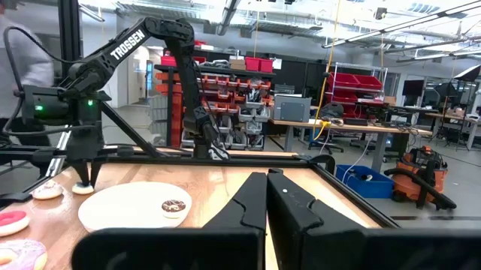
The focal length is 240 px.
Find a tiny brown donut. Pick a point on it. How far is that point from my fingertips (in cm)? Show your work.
Where the fingertips would meet: pixel (265, 177), depth: about 10.9 cm
Tiny brown donut: pixel (173, 205), depth: about 46.9 cm
Ahead = object depth - fingertip depth = 46.9 - 10.9 = 36.0 cm
Right of the fingertips: about -14.3 cm
Down from the fingertips: about 11.6 cm
Distance = sqrt(ahead^2 + right^2 + down^2) = sqrt(36.0^2 + (-14.3)^2 + 11.6^2) = 40.4 cm
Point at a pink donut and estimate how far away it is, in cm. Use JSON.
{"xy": [22, 252], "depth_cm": 30.6}
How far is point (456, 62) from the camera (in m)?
5.110
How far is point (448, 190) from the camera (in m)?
2.955
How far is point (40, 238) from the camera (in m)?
0.373
